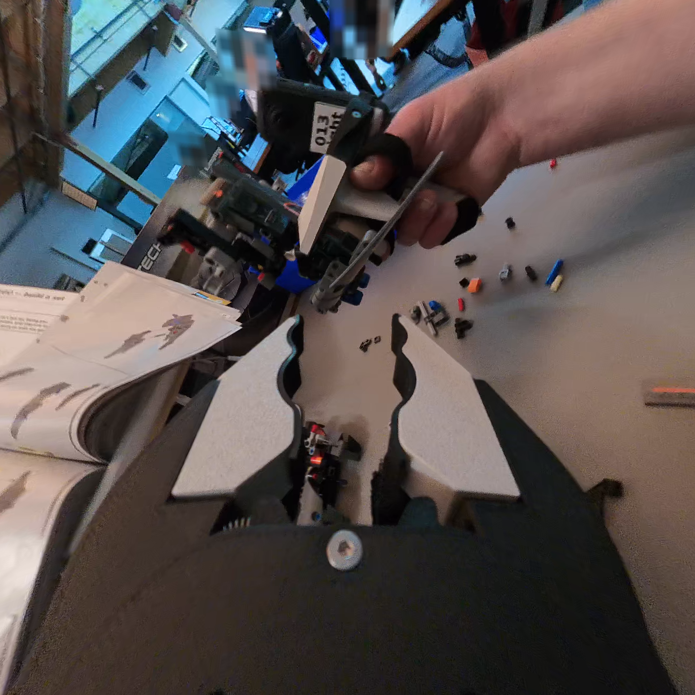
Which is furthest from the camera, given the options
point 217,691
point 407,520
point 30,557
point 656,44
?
point 30,557

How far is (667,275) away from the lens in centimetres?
20.2

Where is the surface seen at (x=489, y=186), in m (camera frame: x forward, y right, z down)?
(0.220, 0.107, -0.121)

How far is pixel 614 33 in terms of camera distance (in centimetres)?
16.7

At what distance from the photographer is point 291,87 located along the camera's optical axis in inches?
9.04

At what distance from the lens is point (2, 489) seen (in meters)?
0.242

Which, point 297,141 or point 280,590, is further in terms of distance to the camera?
point 297,141

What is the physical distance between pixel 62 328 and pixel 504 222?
54.7 cm

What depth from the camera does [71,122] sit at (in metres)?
4.893

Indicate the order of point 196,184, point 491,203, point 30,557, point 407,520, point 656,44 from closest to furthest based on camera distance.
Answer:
point 407,520
point 656,44
point 30,557
point 491,203
point 196,184

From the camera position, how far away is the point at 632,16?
6.41 inches

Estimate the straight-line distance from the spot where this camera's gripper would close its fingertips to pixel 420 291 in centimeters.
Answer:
23.2

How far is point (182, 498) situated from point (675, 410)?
0.253m

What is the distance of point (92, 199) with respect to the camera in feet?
11.524

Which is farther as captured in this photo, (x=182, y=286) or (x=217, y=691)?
(x=182, y=286)

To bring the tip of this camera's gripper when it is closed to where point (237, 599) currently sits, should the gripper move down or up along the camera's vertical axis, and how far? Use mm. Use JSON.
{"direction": "down", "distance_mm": 53}

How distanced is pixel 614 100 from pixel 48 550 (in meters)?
0.498

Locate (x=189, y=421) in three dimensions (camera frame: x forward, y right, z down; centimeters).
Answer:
(7.8, -4.2, 2.0)

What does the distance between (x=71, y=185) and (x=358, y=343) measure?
4827 millimetres

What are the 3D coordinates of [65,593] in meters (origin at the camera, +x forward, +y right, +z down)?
(0.047, -0.046, 0.040)

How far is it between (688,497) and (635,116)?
22.4 centimetres

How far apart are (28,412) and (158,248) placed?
304mm

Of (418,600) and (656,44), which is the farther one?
(656,44)

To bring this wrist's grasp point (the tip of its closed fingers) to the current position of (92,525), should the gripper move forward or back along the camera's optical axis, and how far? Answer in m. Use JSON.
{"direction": "back", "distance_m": 0.095}

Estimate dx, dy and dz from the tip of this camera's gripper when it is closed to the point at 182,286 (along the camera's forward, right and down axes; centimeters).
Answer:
(27.8, -24.3, -7.4)

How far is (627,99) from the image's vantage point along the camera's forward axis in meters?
0.176

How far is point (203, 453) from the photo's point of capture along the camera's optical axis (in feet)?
0.228
